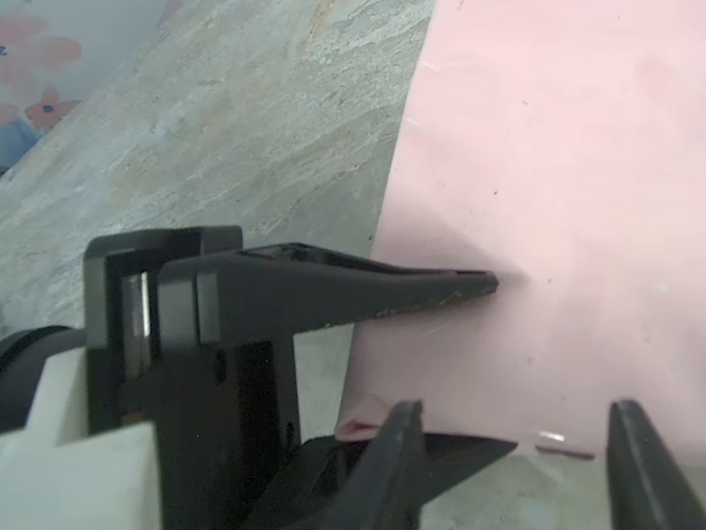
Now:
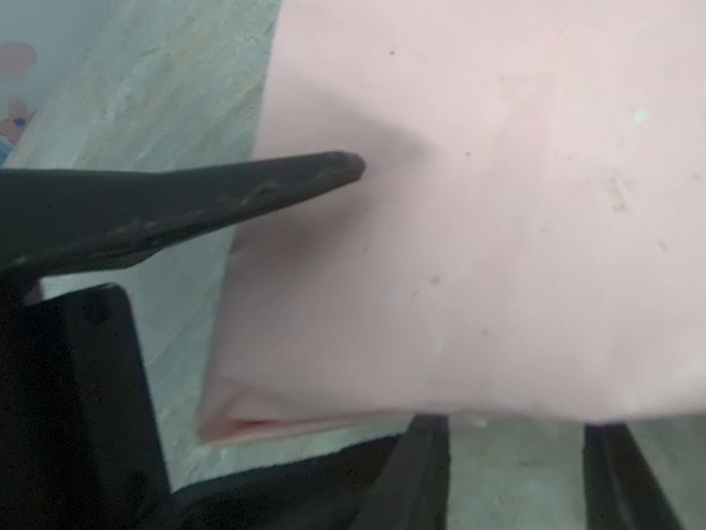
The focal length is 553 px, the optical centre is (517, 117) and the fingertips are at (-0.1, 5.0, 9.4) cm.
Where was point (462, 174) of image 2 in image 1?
[545, 294]
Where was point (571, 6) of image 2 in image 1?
[621, 197]
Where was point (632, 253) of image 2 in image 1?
[653, 367]
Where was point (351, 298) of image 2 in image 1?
[469, 360]
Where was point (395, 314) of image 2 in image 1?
[502, 377]
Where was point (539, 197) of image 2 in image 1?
[598, 321]
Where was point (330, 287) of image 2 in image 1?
[452, 350]
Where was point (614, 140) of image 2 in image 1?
[646, 298]
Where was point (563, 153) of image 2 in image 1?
[614, 297]
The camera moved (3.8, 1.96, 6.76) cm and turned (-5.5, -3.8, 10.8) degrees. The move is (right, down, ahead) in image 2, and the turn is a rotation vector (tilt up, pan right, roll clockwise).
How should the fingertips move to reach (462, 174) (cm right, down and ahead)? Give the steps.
Same point in image 1: (545, 294)
Lens distortion: small
Without the rotation = (545, 294) rotated by (5.5, 3.8, -10.8) degrees = (608, 227)
Shift in x = 608 - 462 = 146 px
Pixels from centre = 608 - 517 = 91 px
Depth = (focal length * move right - pixels from centre * move ahead) / shift = (553 * 3.8 - 91 * 6.76) / 146 = (2101.4 - 615.16) / 146 = 1486.24 / 146 = 10.2 cm
Right of the camera = (x - centre x) * depth / focal length = (462 - 517) * 10.2 / 553 = -1.0 cm
Down from the camera = (y - centre y) * depth / focal length = (174 - 117) * 10.2 / 553 = 1.1 cm
From the fingertips = (right, down, depth) - fingertips = (-1.0, 1.1, 10.2) - (-0.1, 5.0, 9.4) = (-0.9, -3.9, 0.8) cm
If I closed now, would that point be between the fingertips? no
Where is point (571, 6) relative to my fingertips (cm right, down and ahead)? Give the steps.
Same point in image 1: (621, 197)
Lens distortion: small, but non-square pixels can throw off triangulation
Depth by eye: about 10.8 cm
Right of the camera: about 1.1 cm
Down from the camera: about -2.0 cm
From the fingertips = (right, down, depth) - fingertips = (1.1, -2.0, 10.8) - (-0.1, 5.0, 9.4) = (1.2, -7.0, 1.4) cm
If I closed now, would that point be between the fingertips? no
